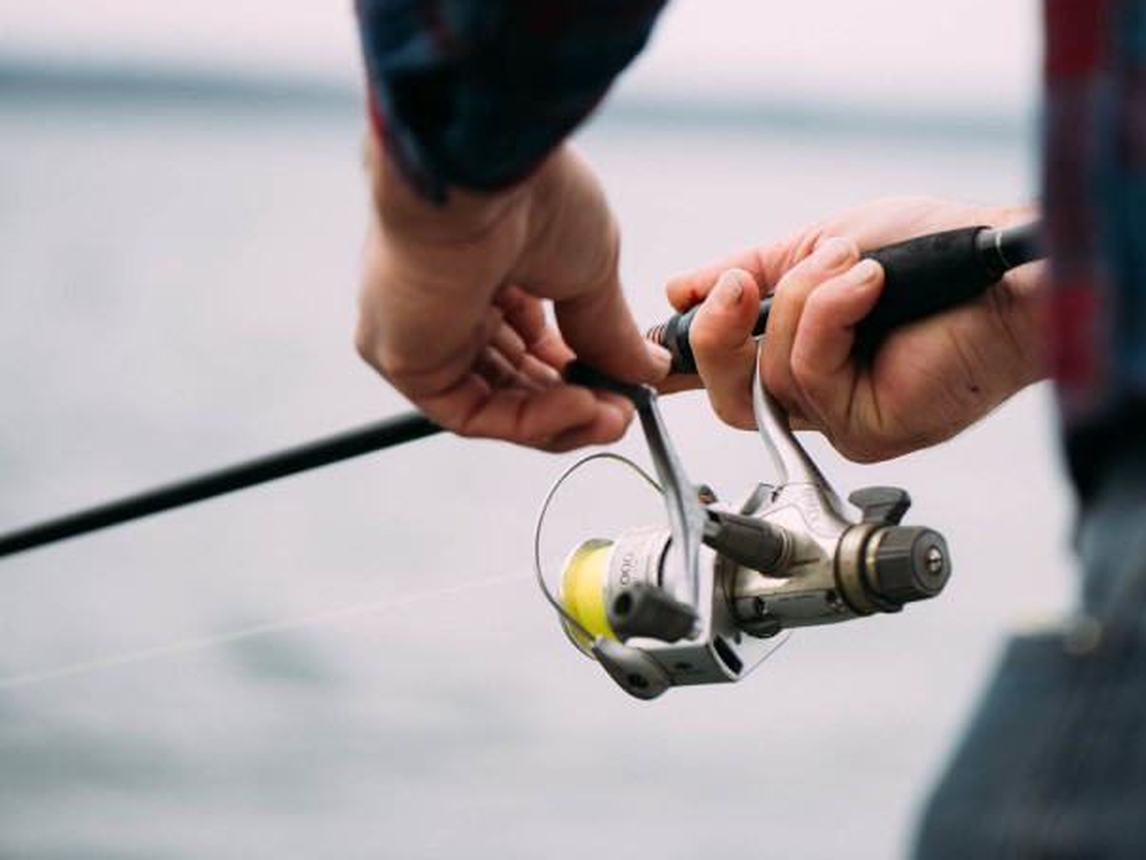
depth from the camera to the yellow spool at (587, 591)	817 millimetres
